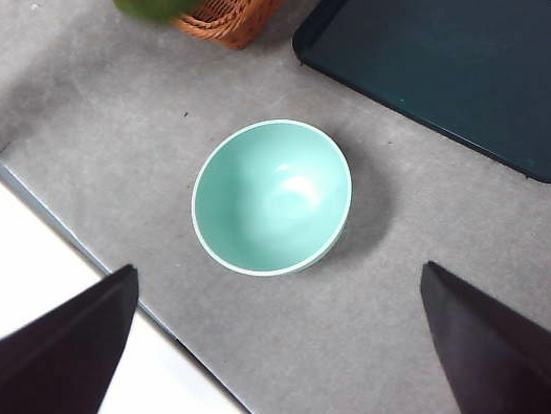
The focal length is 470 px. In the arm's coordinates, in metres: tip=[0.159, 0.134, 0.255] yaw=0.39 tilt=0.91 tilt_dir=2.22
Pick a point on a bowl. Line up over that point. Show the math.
Bowl: pixel (271, 196)
Spot straight below the gripper: (386, 369)
Offset right in the image ~ -0.079 m
Offset up in the image ~ 0.133 m
Image right, in the arm's axes = (cos(yaw), sin(yaw)) = (cos(0.39), sin(0.39)) = (0.925, 0.380)
Image up, in the arm's axes = (-sin(yaw), cos(yaw)) = (-0.380, 0.925)
Move = offset right * image right + offset up * image up = -0.079 * (0.925, 0.380) + 0.133 * (-0.380, 0.925) = (-0.124, 0.093) m
Goal = tip + move = (0.159, 0.134) + (-0.124, 0.093) = (0.035, 0.227) m
Length of the move = sqrt((-0.124)**2 + 0.093**2) = 0.155 m
Lined up before moving (within 0.02 m)? 0.155 >= 0.02, so no
